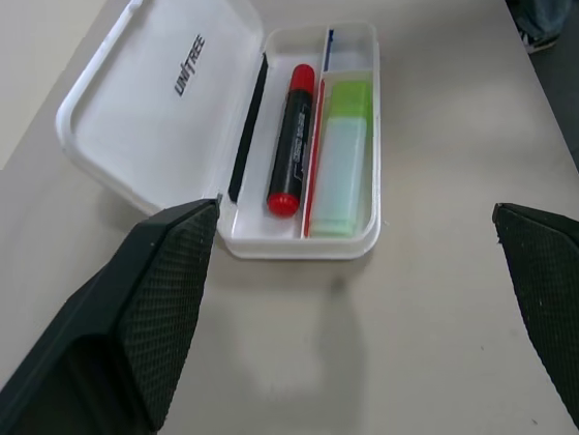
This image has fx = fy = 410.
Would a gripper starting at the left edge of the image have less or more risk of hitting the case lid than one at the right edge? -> more
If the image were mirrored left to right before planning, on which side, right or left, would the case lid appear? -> right
